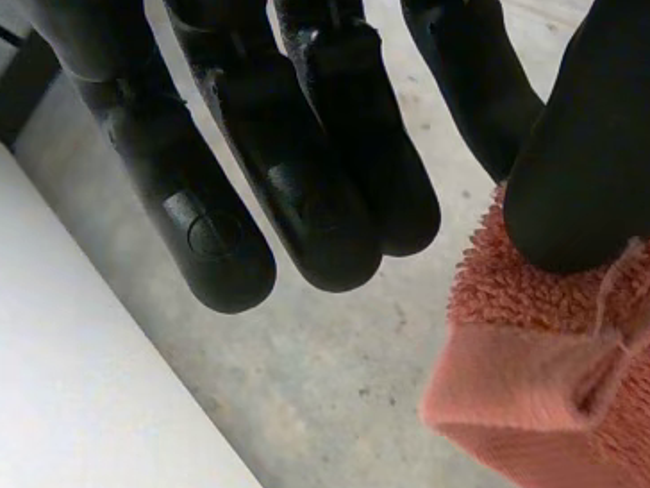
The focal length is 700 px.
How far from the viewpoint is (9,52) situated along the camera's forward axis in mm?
1293

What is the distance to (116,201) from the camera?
1.075 metres

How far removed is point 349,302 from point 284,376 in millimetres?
106

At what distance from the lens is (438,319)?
2.156 feet

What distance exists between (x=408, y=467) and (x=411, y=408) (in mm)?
54

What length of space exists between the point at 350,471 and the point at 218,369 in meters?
0.228

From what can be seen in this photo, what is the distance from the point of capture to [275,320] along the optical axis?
30.99 inches

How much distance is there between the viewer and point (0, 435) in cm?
54.9

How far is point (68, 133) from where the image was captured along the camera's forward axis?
124.0cm

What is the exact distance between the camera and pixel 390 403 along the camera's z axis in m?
0.656

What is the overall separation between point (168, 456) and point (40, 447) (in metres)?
0.132

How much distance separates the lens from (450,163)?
2.346 ft

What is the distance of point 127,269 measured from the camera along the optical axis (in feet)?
3.274

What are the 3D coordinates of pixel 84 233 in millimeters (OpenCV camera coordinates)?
(-353, -13, 1100)

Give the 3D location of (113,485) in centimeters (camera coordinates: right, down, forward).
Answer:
(-16.8, 19.3, 57.0)

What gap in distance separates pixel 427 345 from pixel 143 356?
36.9cm

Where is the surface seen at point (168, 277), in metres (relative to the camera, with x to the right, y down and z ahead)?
(-0.198, 0.045, 0.934)

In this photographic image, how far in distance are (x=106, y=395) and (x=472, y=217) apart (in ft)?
1.300
